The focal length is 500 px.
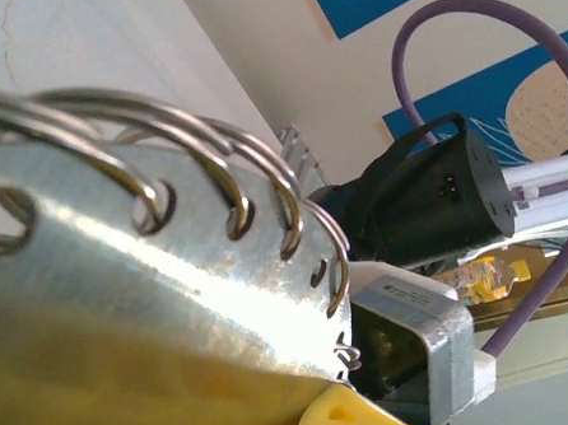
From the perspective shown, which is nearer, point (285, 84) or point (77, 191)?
point (77, 191)

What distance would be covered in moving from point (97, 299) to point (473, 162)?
201mm

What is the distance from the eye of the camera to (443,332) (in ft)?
0.509

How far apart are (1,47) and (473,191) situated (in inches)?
13.90

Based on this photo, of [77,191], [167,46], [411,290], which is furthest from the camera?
[167,46]

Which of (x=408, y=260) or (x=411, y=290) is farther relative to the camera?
(x=408, y=260)

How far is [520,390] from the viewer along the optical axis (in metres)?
1.977

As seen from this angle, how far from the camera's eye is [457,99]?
26.64 inches

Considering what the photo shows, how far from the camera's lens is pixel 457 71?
2.153 feet

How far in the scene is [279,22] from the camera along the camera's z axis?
66.9 centimetres

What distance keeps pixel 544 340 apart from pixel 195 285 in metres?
2.288

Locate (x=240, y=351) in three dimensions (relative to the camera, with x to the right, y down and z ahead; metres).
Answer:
(-0.007, 0.022, 0.078)

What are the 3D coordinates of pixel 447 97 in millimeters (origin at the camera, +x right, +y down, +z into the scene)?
(220, -154, 677)

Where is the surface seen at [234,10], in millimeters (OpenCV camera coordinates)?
(-65, -267, 671)

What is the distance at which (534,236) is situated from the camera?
1.185ft

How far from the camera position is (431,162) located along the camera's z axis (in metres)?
0.233

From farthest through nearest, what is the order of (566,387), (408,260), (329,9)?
(566,387), (329,9), (408,260)

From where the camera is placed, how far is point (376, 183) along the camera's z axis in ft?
0.811

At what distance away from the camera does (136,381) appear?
6.8 cm

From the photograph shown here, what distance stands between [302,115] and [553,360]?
5.829ft

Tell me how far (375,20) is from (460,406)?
574mm

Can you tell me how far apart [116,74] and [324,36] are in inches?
12.05

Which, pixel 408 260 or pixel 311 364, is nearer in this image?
pixel 311 364
